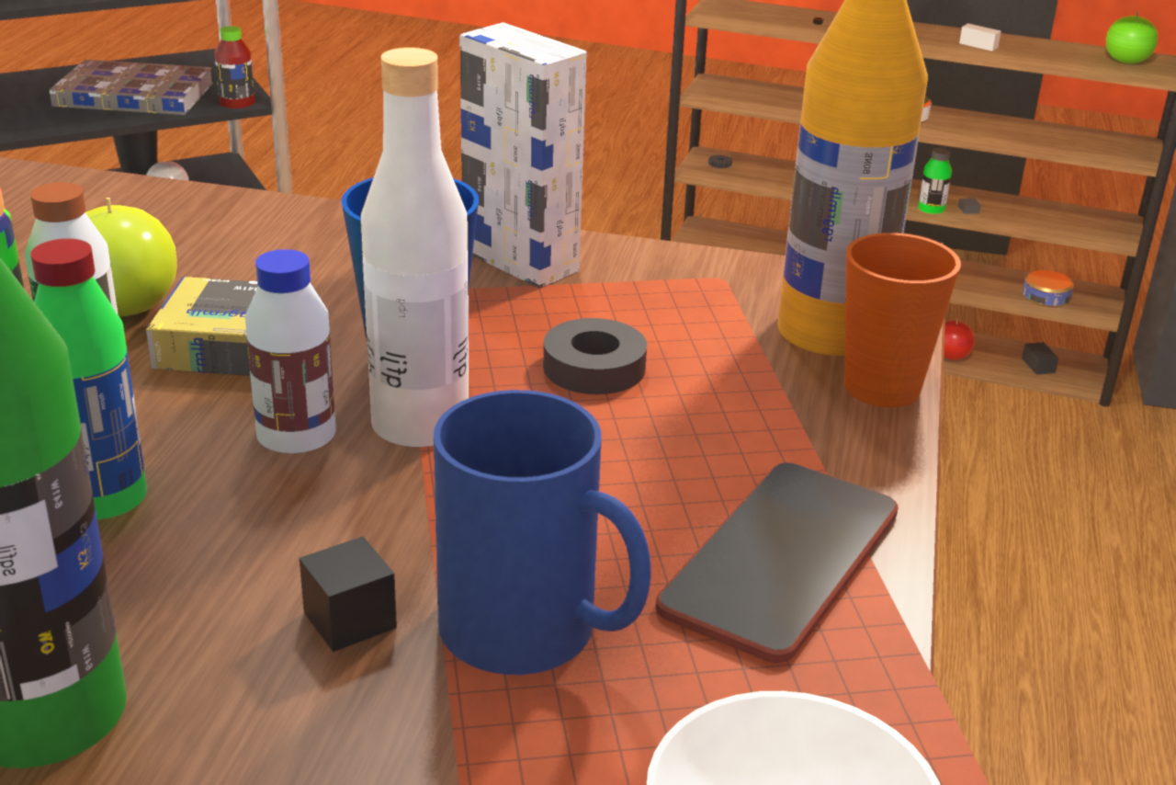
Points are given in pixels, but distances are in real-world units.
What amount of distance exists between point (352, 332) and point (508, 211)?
0.483ft

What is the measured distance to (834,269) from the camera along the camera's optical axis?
96.9 cm

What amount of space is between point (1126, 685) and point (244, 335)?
1.520 metres

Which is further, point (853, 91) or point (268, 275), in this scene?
point (853, 91)

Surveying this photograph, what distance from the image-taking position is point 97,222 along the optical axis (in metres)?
0.977

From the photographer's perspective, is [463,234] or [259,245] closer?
[463,234]

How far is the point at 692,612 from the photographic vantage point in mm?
753

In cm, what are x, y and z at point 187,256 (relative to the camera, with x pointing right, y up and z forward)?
(-29.6, 10.0, 109.6)

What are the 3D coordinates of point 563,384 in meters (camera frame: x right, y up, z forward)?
(-0.016, 0.005, 0.951)

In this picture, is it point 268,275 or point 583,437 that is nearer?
point 583,437

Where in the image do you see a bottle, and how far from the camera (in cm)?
(413, 262), 82.6 cm

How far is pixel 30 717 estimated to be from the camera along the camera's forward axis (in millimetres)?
645

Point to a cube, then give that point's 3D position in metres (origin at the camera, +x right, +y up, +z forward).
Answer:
(348, 593), at (-0.116, -0.098, 0.719)

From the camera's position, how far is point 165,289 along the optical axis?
1.003 meters

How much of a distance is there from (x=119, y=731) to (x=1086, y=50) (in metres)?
2.249

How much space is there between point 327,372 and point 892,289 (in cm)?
34.2

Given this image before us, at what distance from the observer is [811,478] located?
2.822 ft

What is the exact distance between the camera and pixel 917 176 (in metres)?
3.140

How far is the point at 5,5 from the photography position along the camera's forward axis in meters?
2.024
